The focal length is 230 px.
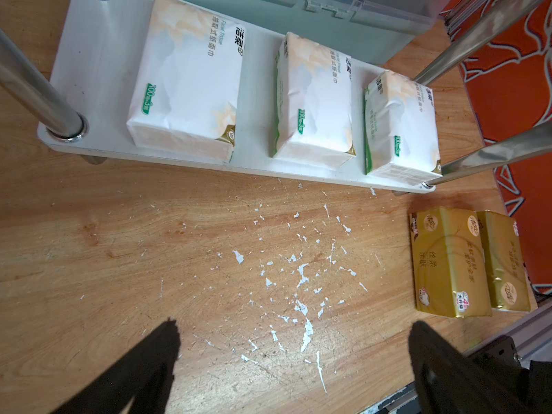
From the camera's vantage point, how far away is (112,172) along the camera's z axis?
0.289 meters

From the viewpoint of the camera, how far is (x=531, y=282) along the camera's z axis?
21.86 inches

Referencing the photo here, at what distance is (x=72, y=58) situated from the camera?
24.1cm

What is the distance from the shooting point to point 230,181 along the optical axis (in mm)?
329

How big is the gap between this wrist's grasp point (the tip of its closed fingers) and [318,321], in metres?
0.261

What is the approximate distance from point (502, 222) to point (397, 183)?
0.229m

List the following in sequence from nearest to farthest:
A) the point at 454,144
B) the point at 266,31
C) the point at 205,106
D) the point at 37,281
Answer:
the point at 205,106 → the point at 37,281 → the point at 266,31 → the point at 454,144

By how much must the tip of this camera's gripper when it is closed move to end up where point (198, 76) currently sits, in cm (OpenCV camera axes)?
(-7.7, -16.1, 12.0)

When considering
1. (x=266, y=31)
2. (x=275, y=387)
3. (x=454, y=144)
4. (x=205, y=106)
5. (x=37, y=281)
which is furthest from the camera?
(x=454, y=144)

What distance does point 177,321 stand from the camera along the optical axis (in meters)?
0.280

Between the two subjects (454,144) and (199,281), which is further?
(454,144)

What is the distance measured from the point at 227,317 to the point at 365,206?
270mm

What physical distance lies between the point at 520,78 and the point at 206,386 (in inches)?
34.53

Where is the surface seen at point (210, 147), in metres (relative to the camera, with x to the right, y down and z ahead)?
(-0.063, -0.055, 0.230)

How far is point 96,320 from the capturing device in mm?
259

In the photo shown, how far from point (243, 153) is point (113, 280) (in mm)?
195

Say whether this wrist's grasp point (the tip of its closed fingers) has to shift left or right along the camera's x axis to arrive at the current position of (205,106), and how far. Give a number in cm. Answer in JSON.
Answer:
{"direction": "left", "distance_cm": 6.9}

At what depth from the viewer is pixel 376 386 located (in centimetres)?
33.7

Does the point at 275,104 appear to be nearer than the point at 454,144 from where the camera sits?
Yes

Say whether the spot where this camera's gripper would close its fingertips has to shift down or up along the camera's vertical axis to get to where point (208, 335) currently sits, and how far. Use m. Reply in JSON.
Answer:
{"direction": "down", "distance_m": 0.095}

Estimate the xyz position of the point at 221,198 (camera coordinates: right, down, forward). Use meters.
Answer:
(-0.073, -0.012, 0.321)

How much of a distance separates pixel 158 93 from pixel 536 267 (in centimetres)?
85.9

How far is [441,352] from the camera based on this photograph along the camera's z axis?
7.3 centimetres

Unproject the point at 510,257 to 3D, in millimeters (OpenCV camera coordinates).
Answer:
(403, 80, 374)

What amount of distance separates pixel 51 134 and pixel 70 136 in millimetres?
14

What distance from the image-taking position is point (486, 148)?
27.6cm
